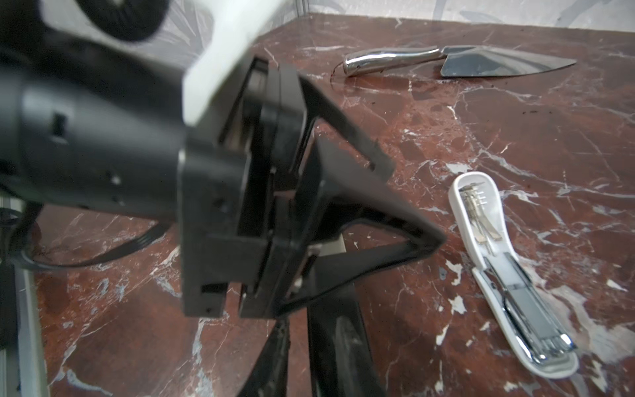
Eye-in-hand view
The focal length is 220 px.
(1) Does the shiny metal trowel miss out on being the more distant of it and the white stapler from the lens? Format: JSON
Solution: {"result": "no"}
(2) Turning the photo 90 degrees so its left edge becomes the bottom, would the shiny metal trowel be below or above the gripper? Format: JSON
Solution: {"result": "above"}
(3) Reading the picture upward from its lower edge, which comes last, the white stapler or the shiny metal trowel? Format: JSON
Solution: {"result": "the shiny metal trowel"}
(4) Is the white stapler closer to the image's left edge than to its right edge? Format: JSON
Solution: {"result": "no"}
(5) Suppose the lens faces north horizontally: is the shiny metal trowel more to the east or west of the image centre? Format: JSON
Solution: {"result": "east"}
